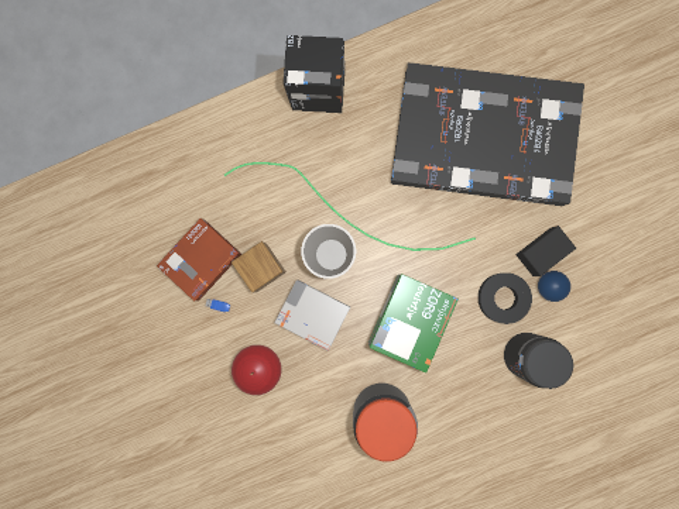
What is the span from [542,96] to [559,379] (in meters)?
0.38

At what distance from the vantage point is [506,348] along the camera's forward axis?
83.9cm

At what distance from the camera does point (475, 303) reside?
85.7cm

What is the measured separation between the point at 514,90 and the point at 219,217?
1.478 feet

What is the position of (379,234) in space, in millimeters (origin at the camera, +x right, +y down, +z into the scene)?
(56, -28, 864)

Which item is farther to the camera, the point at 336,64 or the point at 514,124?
the point at 514,124

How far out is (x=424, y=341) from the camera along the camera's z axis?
77.7cm

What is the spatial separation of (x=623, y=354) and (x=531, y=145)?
31.7 cm

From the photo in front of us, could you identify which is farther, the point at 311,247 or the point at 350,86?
the point at 350,86

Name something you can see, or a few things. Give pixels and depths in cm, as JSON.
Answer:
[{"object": "box", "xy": [412, 322], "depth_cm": 77.8}, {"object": "block", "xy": [545, 251], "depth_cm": 82.1}]

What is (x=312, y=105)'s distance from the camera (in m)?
0.84

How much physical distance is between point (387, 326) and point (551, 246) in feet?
0.82

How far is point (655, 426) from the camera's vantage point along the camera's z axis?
0.84 metres

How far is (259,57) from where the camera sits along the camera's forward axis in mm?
1574

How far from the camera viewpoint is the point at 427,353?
0.78 metres

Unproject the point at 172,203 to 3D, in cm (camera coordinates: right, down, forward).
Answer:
(-24.2, -7.4, 87.3)

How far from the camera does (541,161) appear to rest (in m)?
0.83
